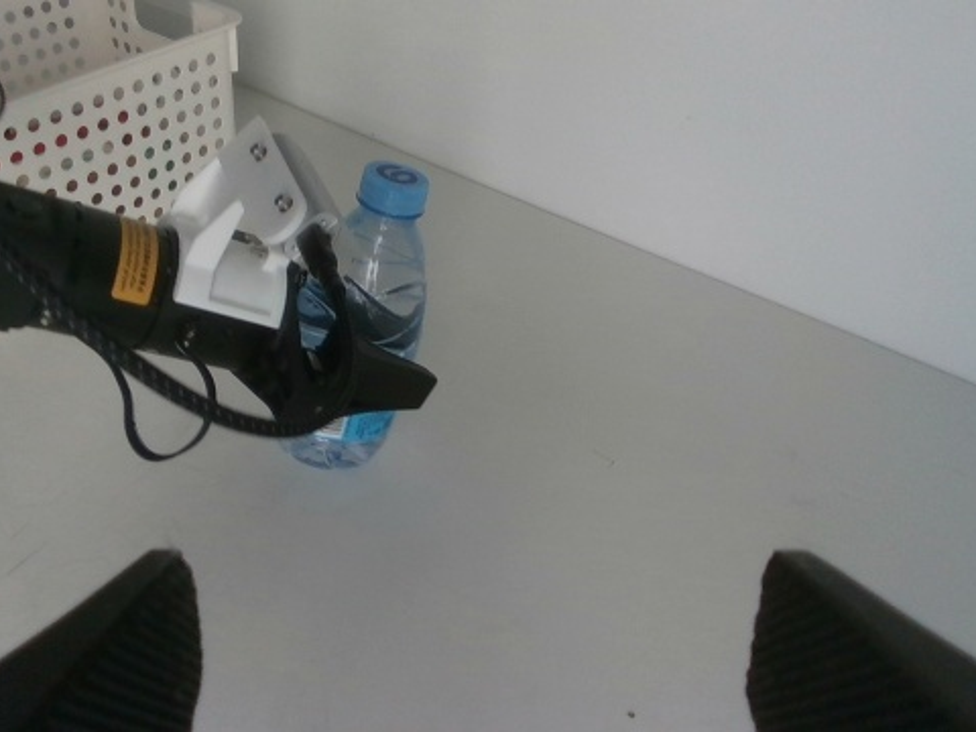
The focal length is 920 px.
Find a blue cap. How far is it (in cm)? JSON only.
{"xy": [395, 184], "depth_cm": 42.3}
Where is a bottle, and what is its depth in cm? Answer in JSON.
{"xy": [377, 242], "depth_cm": 43.4}
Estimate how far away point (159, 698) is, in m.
0.103
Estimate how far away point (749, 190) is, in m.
0.631
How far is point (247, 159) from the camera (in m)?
0.372
